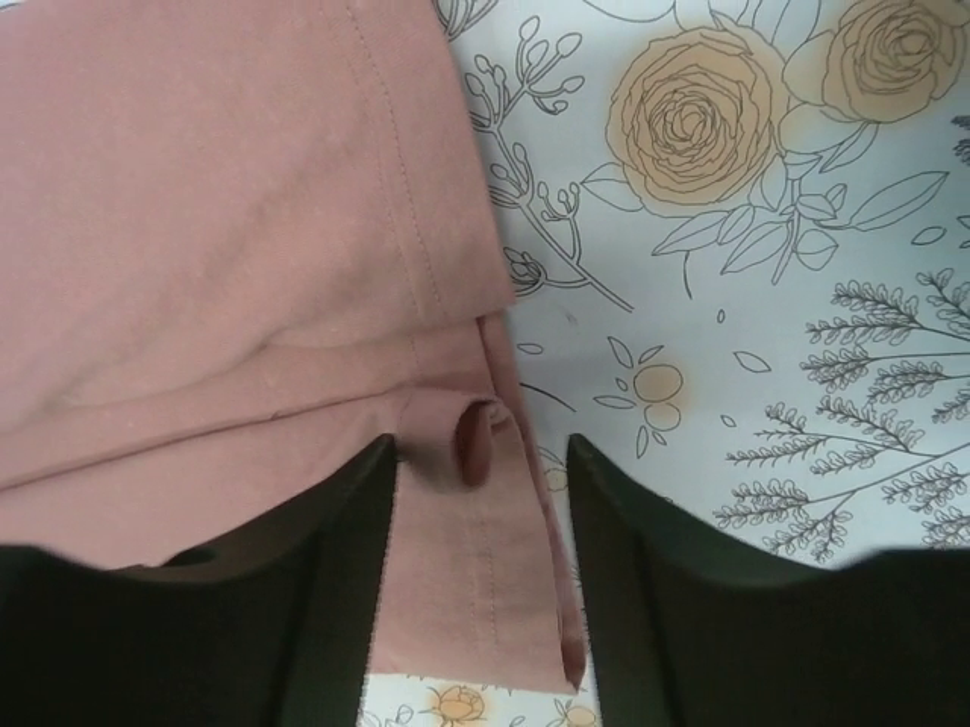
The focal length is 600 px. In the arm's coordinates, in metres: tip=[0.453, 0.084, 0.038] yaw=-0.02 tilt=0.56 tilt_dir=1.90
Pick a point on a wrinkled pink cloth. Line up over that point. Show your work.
Wrinkled pink cloth: pixel (253, 280)
Going straight down, the gripper lands at: (488, 428)
Error right in the picture ≈ -0.066 m
Error up in the picture ≈ 0.037 m
Picture right, in the arm's axes = (cos(yaw), sin(yaw)) = (cos(-0.02), sin(-0.02)) = (1.000, -0.020)
Picture up, in the arm's axes = (-sin(yaw), cos(yaw)) = (0.020, 1.000)
Move = error right × picture right + error up × picture up = -0.066 × (1.000, -0.020) + 0.037 × (0.020, 1.000) = (-0.065, 0.038) m
Goal = tip + move = (0.453, 0.084) + (-0.065, 0.038) = (0.388, 0.122) m
Length of the move = √((-0.065)² + 0.038²) = 0.075 m
Lined up before the move (within 0.02 m)? 0.075 ≥ 0.02, so no
